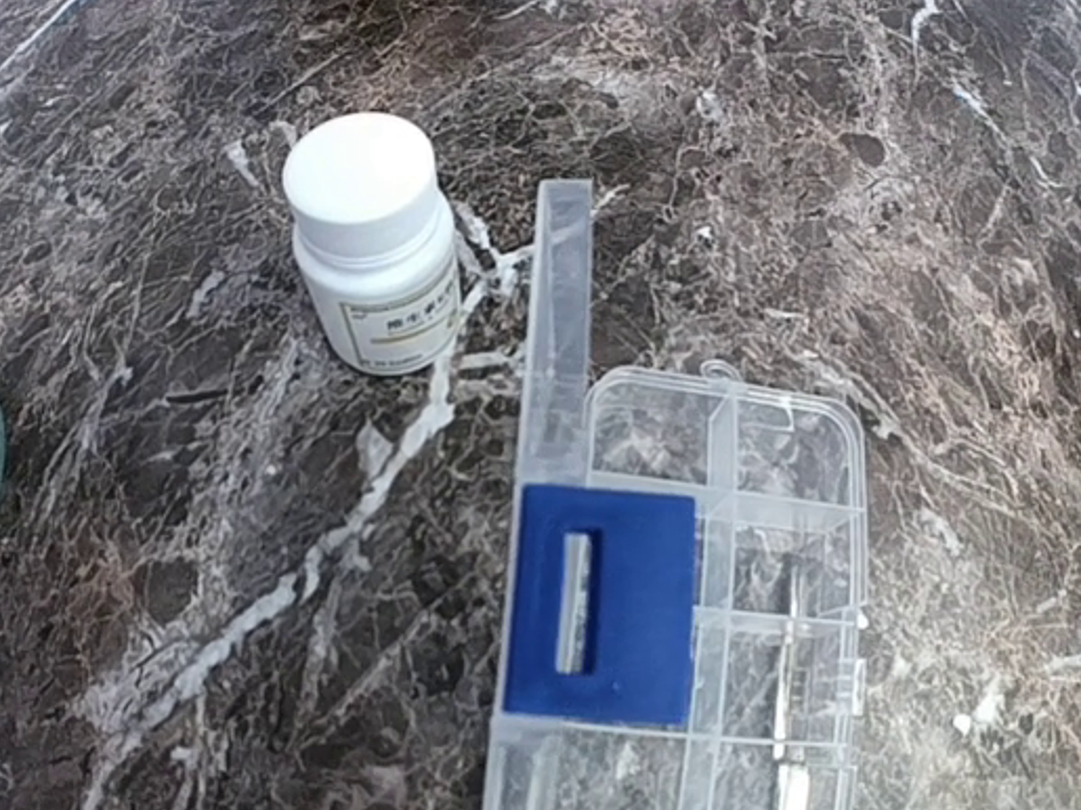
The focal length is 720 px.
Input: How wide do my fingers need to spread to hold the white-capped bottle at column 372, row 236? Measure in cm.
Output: 3.2
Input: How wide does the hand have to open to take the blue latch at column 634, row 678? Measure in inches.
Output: 0.7
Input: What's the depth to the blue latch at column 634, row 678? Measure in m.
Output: 0.070
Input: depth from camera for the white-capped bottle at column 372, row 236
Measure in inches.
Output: 4.9
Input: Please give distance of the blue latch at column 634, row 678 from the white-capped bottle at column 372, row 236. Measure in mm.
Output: 89
